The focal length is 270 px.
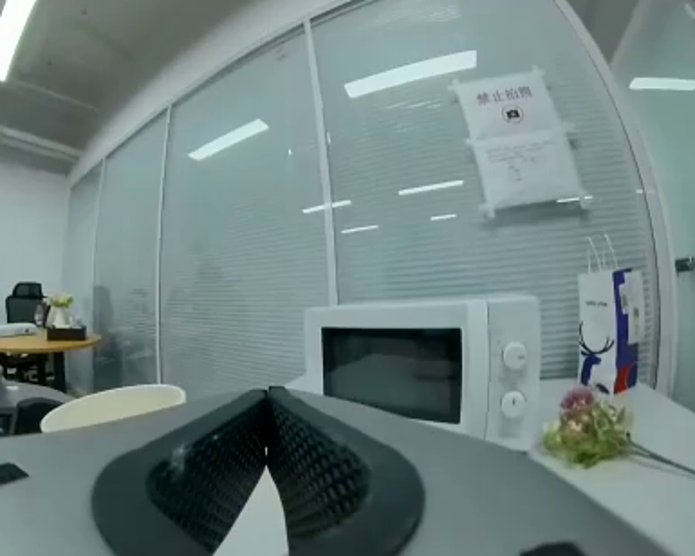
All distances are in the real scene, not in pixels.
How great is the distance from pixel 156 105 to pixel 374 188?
178.4 cm

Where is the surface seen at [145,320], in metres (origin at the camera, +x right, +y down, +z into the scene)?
(-1.184, 0.284, 1.335)

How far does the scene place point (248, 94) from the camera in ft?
3.718

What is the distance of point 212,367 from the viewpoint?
1.136 metres

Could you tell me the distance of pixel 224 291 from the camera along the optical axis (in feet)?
3.698

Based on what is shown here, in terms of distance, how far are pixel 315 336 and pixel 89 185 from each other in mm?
2878

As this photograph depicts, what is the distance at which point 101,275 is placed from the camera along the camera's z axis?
5.159ft

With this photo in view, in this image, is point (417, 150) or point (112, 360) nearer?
point (417, 150)

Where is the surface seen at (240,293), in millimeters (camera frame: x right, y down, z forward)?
(-446, 71, 1098)

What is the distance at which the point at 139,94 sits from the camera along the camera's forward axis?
1.530m

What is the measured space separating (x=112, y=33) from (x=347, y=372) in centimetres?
342.1

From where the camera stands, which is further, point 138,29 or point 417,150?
point 138,29

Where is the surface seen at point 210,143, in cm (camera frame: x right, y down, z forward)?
(-69.3, -71.6, 120.5)

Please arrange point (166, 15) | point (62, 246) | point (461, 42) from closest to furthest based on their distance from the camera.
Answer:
1. point (461, 42)
2. point (166, 15)
3. point (62, 246)

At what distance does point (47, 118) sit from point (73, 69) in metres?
0.704

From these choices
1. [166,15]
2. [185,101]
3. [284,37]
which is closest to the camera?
[284,37]

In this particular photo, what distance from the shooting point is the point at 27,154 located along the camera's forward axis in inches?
60.87

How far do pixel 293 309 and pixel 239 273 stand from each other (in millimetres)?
307

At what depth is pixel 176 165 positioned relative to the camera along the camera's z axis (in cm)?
129.3

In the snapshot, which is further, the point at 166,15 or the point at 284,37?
the point at 166,15

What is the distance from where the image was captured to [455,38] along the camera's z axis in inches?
32.76

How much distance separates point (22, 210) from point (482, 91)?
3.971 metres

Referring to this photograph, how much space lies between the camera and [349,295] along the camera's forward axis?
0.954 metres
